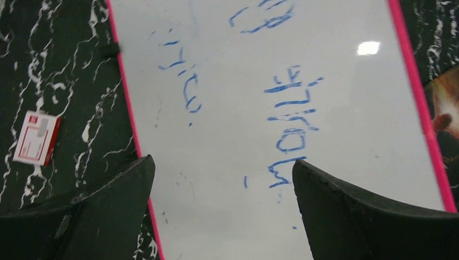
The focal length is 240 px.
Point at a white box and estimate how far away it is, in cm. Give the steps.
Position in the image: (37, 137)
Edges: (29, 163), (44, 113)
Span in the image = √((44 − 29)² + (163 − 113)²) = 52 px
Physical span ≈ 7.2 cm
Distance = focal length × physical span / span in the image = 240 × 7.2 / 52 = 33.2 cm
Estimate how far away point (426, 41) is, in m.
0.45
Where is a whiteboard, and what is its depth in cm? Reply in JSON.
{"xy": [260, 81], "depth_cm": 22.7}
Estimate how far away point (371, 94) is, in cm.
18.9
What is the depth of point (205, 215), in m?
0.26
